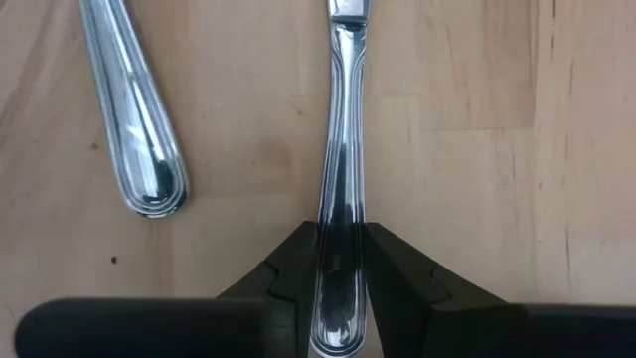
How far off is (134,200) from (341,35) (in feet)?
0.221

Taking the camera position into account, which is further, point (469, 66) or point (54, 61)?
point (469, 66)

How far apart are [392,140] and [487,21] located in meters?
0.048

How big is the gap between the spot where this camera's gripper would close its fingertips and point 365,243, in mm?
17

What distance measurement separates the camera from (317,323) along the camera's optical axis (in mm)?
91

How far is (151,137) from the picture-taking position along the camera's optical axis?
7.8 centimetres

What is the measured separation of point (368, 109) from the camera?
3.52 inches

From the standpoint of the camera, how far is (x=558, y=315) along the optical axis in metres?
0.035

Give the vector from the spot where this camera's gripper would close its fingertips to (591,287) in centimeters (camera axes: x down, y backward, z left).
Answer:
(1.9, -0.2, -8.6)

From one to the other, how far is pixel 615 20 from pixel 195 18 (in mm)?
131

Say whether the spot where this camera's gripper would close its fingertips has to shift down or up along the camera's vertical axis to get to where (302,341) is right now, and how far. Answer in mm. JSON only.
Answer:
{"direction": "down", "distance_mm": 19}

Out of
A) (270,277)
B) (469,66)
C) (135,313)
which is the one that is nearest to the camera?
(135,313)

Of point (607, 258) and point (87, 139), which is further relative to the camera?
point (607, 258)

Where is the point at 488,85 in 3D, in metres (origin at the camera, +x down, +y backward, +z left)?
(-0.029, -0.098, -0.053)

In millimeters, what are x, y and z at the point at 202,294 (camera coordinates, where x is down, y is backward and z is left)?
(30, -85, 30)

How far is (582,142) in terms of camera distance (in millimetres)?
106

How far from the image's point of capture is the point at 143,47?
0.077 metres

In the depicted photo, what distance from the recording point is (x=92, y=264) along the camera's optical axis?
0.078 meters

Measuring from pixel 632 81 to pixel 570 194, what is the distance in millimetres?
44

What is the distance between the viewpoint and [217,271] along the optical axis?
0.278 ft

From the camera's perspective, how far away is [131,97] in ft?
0.251

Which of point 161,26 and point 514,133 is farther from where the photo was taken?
point 514,133

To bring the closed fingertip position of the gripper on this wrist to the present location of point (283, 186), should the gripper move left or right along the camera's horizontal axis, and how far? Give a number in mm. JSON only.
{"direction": "left", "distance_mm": 19}

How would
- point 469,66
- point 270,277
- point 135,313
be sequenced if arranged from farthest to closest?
point 469,66 → point 270,277 → point 135,313

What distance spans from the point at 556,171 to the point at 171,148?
0.386 ft

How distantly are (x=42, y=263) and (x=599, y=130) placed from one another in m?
0.167

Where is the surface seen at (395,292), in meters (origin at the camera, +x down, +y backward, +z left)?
(0.026, -0.075, -0.019)
